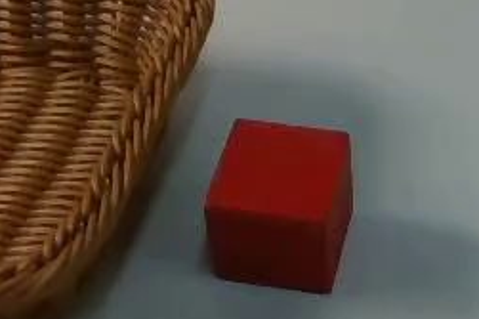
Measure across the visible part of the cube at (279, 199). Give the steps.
Physical span ≈ 6.7 cm
Opposite edges: (267, 284), (290, 124)
Apparent span = √((290 − 267)² + (284 − 124)²) = 162 px
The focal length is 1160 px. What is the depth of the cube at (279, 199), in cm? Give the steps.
Distance from the camera = focal length × physical span ÷ apparent span = 1160 × 6.7 ÷ 162 = 48.0 cm
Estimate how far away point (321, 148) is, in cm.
47.2
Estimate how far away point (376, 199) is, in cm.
51.7
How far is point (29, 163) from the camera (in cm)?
51.0
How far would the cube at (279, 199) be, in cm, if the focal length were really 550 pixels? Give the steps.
Distance from the camera = focal length × physical span ÷ apparent span = 550 × 6.7 ÷ 162 = 22.7 cm
